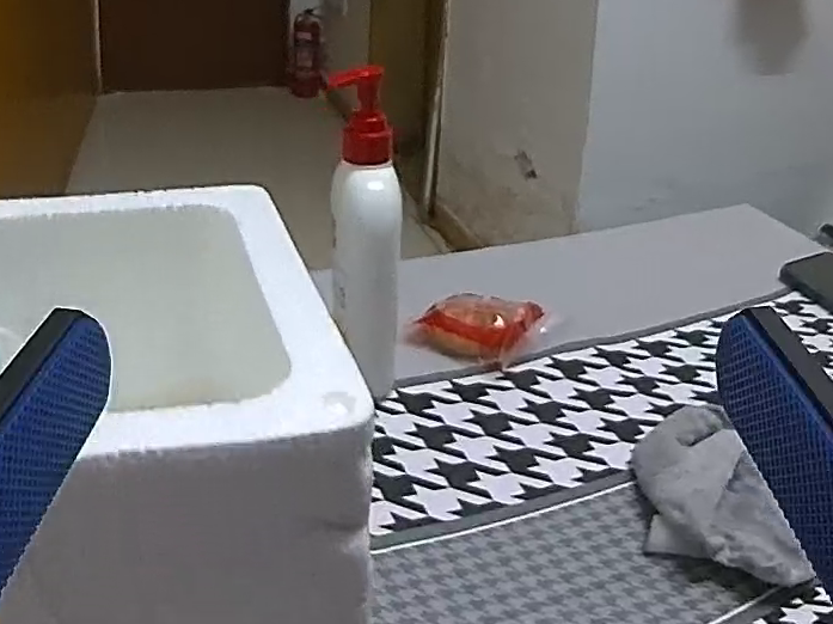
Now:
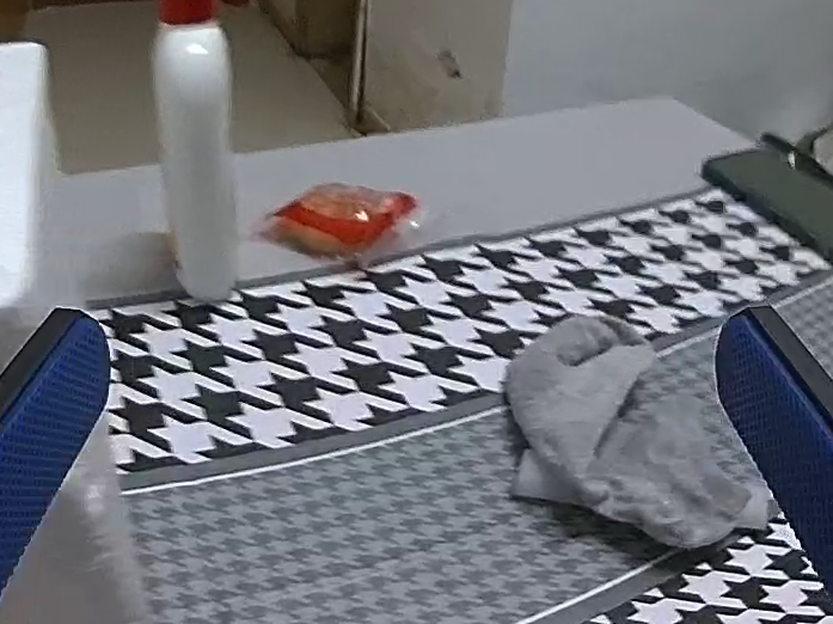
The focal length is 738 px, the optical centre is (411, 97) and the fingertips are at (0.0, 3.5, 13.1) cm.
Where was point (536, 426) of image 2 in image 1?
[664, 495]
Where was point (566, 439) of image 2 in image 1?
[691, 504]
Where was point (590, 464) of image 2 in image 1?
[711, 523]
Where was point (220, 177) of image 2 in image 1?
[393, 294]
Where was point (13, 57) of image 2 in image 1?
[245, 200]
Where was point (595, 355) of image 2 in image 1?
[706, 437]
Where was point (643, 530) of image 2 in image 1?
[751, 573]
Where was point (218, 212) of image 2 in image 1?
[387, 323]
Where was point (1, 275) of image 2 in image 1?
[346, 400]
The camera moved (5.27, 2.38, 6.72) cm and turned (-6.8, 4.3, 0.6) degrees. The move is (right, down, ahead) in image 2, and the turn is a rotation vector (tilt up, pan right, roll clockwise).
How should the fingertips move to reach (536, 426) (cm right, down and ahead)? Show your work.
Same point in image 1: (664, 495)
Lens distortion: too large to triangulate
Depth ≈ 27.9 cm
Right of the camera ≈ 5.1 cm
Down from the camera ≈ 13.5 cm
Offset = (right, down, depth) - fingertips = (5.1, 13.5, 27.9) - (0.0, 3.5, 13.1) = (5.1, 10.0, 14.8) cm
Would the fingertips close on that exact spot? no
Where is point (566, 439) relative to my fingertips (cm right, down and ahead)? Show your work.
Same point in image 1: (691, 504)
Lens distortion: too large to triangulate
Depth ≈ 26.4 cm
Right of the camera ≈ 6.1 cm
Down from the camera ≈ 13.5 cm
Offset = (right, down, depth) - fingertips = (6.1, 13.5, 26.4) - (0.0, 3.5, 13.1) = (6.1, 10.0, 13.3) cm
Would the fingertips close on that exact spot? no
